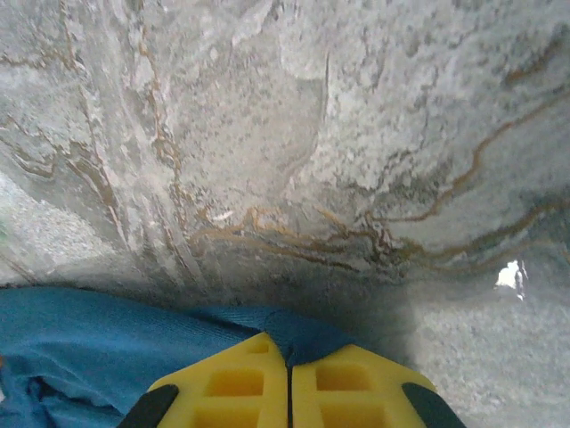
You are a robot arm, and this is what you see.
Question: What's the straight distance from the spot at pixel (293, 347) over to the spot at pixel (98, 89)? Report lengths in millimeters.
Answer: Best guess: 105 mm.

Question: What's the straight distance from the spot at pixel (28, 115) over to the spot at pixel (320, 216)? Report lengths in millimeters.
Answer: Best guess: 137 mm.

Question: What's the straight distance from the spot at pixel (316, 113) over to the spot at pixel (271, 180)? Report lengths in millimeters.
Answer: Best guess: 24 mm.

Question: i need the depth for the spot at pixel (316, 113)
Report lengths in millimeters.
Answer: It's about 83 mm away.

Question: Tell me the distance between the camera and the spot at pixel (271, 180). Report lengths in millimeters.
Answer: 98 mm from the camera.

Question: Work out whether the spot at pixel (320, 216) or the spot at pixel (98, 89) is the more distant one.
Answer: The spot at pixel (98, 89) is further.

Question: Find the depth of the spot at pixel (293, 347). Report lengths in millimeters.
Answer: 78 mm.

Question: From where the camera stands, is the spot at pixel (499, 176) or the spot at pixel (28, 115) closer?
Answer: I'd say the spot at pixel (499, 176).

